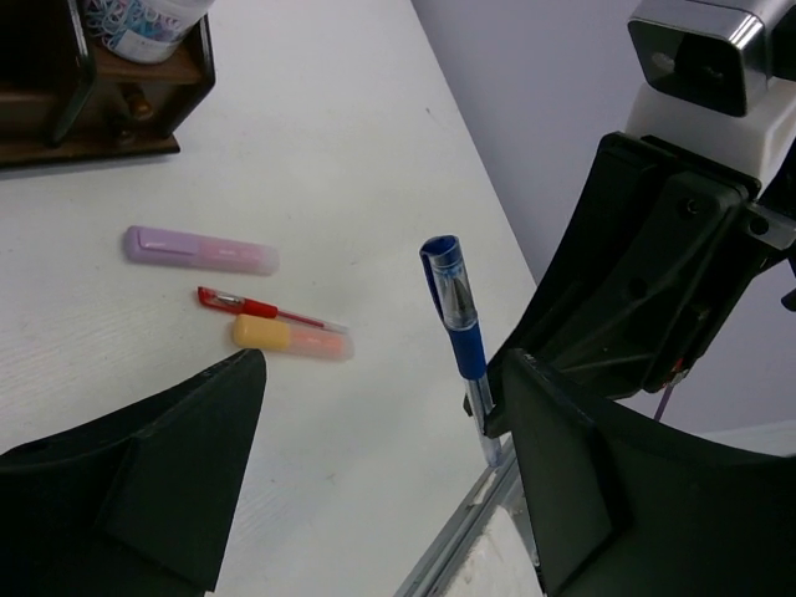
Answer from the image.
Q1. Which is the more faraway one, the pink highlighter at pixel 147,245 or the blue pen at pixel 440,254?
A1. The pink highlighter.

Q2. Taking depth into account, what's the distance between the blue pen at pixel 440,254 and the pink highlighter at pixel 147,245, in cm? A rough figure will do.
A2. 26 cm.

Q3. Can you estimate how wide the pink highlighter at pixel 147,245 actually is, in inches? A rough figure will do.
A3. 1 in.

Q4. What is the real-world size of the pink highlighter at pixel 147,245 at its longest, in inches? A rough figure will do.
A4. 5 in.

